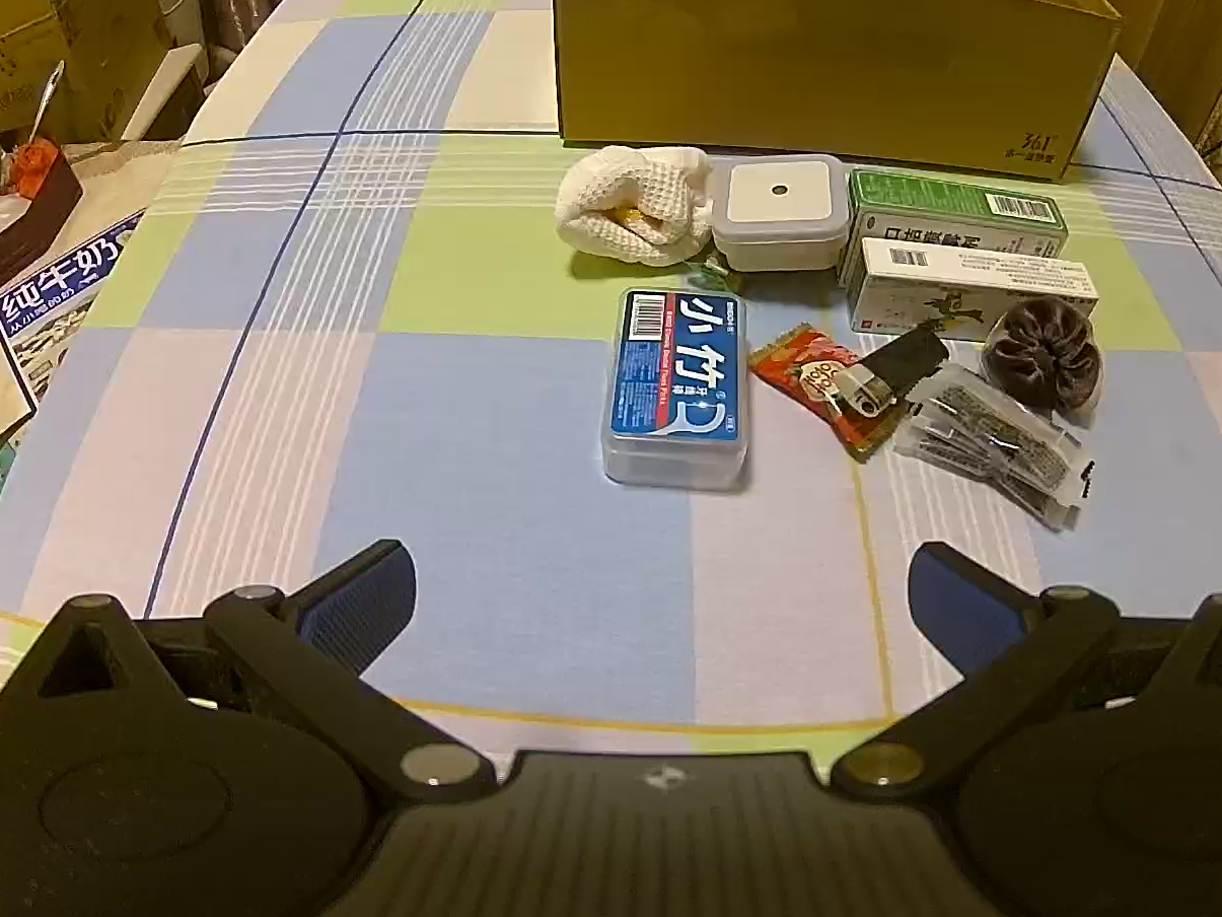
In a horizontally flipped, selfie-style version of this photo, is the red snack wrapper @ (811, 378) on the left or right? left
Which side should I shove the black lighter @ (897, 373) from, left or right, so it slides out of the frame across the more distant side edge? right
